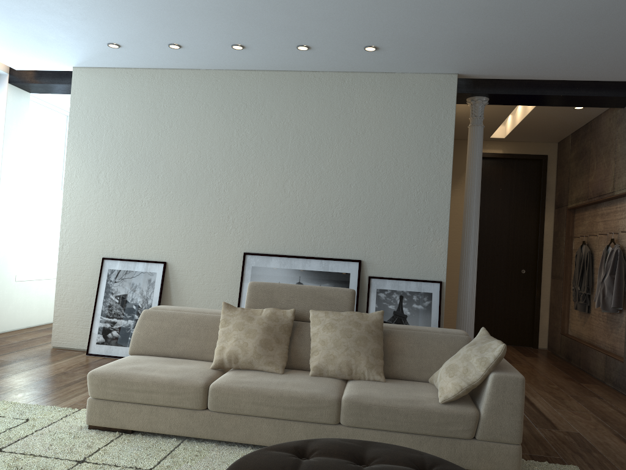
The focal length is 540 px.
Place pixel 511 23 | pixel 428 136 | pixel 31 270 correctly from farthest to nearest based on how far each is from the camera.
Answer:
pixel 31 270 → pixel 428 136 → pixel 511 23

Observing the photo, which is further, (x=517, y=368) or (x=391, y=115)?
(x=517, y=368)

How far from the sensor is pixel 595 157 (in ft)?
20.9

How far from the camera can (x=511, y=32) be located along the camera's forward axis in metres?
4.23

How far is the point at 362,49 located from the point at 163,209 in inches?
100

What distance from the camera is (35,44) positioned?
5211mm

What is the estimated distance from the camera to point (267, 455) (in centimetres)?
219

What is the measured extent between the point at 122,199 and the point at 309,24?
2.72m

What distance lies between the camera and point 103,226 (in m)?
5.69

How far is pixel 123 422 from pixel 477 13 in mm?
3672

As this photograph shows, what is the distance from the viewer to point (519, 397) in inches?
117

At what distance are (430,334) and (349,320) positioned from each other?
57cm

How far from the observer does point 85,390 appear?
13.9 feet

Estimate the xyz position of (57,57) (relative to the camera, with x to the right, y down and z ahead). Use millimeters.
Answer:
(-2618, -1811, 5547)

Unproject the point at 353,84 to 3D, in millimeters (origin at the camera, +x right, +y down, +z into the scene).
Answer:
(398, -1491, 5385)

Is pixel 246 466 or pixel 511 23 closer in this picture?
pixel 246 466

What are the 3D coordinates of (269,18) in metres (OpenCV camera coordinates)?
(-0.34, -1.70, 4.26)

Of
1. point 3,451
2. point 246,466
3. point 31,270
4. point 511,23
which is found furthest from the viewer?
point 31,270

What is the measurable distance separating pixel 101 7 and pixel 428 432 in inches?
153

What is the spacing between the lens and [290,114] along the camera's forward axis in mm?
5463

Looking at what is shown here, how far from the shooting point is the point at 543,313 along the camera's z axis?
7.82 metres

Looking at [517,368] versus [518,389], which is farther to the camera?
[517,368]

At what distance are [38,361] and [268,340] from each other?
109 inches
